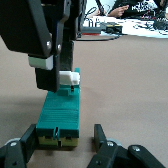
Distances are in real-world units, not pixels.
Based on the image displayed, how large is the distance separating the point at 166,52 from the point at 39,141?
1.434ft

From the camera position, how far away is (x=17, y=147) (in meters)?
0.103

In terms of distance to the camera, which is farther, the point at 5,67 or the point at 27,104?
the point at 5,67

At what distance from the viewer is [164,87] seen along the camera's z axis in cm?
25.5

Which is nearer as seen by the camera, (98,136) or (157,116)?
(98,136)

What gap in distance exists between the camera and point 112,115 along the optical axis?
0.188 meters

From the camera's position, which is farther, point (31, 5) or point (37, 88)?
point (37, 88)

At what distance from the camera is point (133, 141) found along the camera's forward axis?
0.156 m

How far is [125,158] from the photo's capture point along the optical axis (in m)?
0.104

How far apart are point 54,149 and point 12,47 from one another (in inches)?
4.30

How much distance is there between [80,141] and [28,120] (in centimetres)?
7.5

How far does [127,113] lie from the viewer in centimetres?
19.2

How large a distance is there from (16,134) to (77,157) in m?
0.076

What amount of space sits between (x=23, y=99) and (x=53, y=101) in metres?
0.075

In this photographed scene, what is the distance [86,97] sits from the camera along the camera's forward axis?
0.222m

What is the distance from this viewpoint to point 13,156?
87 mm

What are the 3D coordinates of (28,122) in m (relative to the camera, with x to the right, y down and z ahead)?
(-0.072, 0.050, 0.172)

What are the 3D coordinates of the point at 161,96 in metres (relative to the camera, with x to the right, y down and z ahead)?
(0.128, 0.021, 0.230)

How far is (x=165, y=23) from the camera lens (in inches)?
29.12

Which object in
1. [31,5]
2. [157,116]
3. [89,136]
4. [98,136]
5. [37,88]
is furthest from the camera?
[37,88]

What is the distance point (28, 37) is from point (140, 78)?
244mm

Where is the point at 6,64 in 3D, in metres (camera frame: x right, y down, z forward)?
(-0.186, -0.046, 0.315)

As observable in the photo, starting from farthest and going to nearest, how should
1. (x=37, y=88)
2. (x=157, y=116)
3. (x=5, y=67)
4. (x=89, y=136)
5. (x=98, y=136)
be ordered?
(x=5, y=67) > (x=37, y=88) > (x=157, y=116) > (x=89, y=136) > (x=98, y=136)
